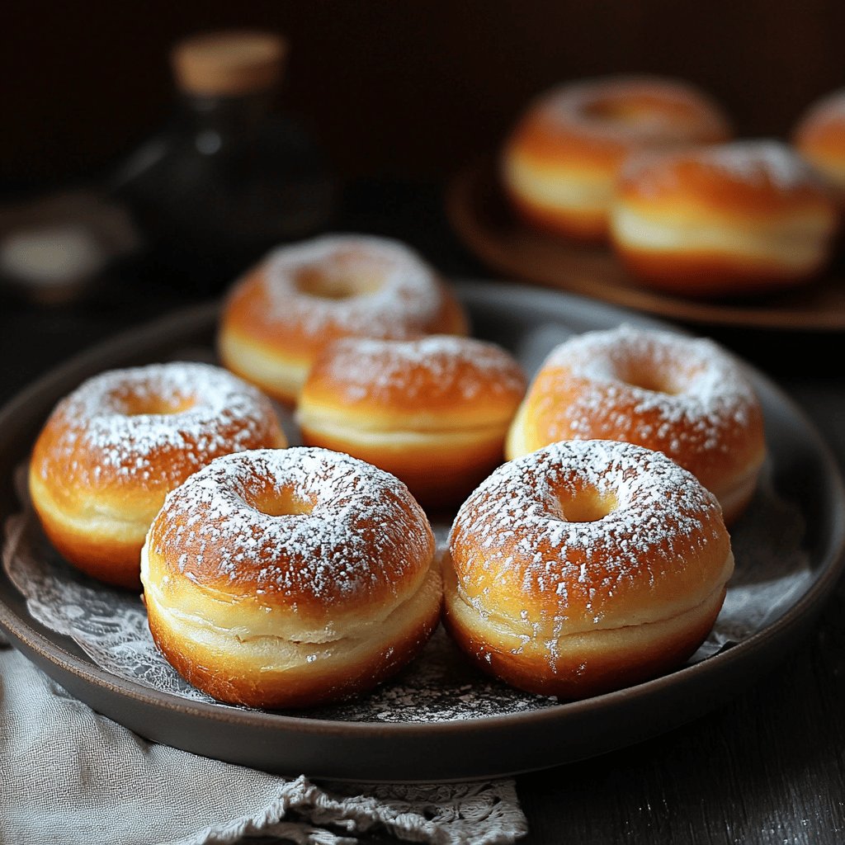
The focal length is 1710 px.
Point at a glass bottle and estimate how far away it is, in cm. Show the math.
Position in the image: (224, 166)
Endpoints: (201, 292), (249, 34)
Apparent size = sqrt((249 - 201)^2 + (292 - 34)^2) = 262 px
Physical size ≈ 11.2 cm
Distance from the camera = focal length * physical size / apparent size = 1710 * 11.2 / 262 = 73.1 cm
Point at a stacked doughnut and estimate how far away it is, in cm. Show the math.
Position in the image: (328, 306)
Endpoints: (219, 337), (437, 277)
Apparent size = sqrt((437 - 219)^2 + (337 - 277)^2) = 226 px
Physical size ≈ 8.3 cm
Distance from the camera = focal length * physical size / apparent size = 1710 * 8.3 / 226 = 62.8 cm
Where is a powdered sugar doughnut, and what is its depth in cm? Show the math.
Position in the image: (290, 577)
Endpoints: (143, 585), (437, 569)
Apparent size = sqrt((437 - 143)^2 + (585 - 569)^2) = 294 px
Physical size ≈ 8.2 cm
Distance from the camera = focal length * physical size / apparent size = 1710 * 8.2 / 294 = 47.7 cm
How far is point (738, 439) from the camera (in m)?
0.544
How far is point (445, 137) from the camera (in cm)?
89.4
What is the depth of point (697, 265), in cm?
69.7
